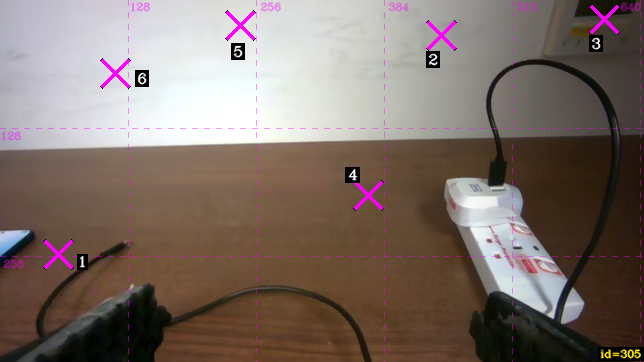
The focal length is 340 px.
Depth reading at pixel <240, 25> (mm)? 538 mm
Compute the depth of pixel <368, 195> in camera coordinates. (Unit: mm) 463 mm
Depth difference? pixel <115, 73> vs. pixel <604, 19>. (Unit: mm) 80 mm
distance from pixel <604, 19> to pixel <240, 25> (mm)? 554 mm
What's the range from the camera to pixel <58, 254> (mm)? 382 mm
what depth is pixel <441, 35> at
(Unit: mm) 533 mm
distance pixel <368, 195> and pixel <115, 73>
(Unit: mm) 482 mm
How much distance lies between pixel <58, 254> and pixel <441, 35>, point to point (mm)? 600 mm
